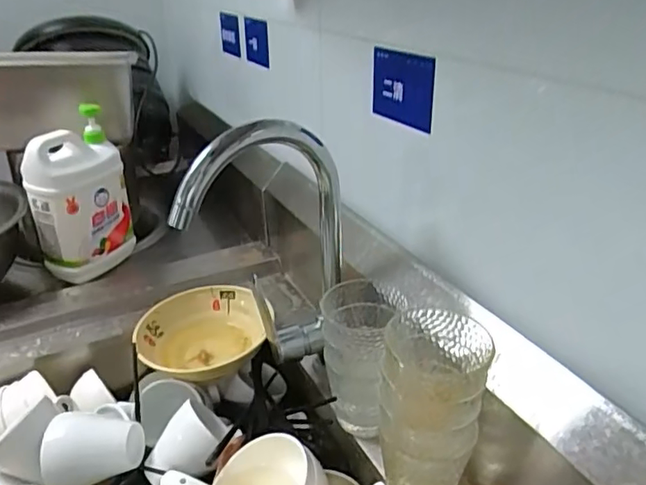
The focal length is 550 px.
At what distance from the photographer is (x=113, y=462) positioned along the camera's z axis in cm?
59.7

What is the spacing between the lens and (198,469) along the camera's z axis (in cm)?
58.5

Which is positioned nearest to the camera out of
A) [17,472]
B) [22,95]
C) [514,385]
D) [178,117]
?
[17,472]

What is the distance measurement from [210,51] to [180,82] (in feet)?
0.779

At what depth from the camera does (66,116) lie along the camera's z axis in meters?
0.888

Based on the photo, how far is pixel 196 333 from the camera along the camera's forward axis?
2.567ft

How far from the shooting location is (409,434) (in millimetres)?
446

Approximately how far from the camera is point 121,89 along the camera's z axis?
0.889 m

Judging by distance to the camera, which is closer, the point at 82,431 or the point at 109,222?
the point at 82,431

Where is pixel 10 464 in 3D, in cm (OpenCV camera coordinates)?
(-33.6, 23.8, 58.7)

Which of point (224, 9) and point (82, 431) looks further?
point (224, 9)

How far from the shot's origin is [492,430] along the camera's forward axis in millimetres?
497

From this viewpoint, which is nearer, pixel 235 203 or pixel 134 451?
pixel 134 451

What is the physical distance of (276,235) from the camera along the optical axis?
0.941 m

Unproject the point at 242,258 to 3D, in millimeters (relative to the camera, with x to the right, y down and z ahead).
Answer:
(-134, 27, 906)

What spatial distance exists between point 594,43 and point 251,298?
2.687 ft

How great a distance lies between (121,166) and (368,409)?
570 millimetres

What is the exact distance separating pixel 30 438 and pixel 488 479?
19.24 inches

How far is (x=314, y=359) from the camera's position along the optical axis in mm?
696

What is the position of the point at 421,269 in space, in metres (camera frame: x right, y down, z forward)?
(0.104, 0.029, 0.578)

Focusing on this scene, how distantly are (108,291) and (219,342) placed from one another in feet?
0.648

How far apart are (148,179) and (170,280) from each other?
470mm

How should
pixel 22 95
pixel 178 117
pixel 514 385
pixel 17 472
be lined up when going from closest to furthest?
pixel 17 472, pixel 22 95, pixel 514 385, pixel 178 117
